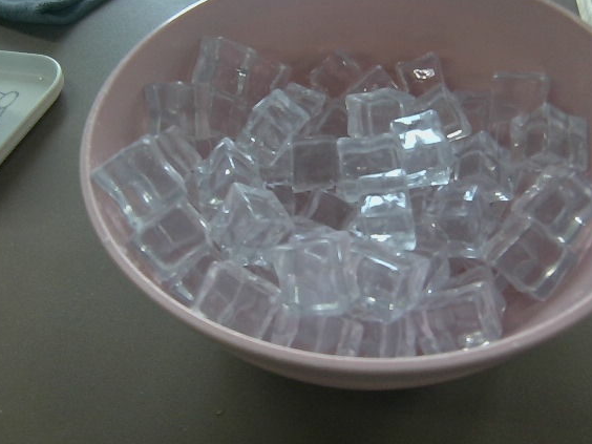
* **farther one between the ice @ (426,155) and the bowl:** The bowl.
* **the bowl @ (389,13) to the ice @ (426,155) straight line:** 4 inches.
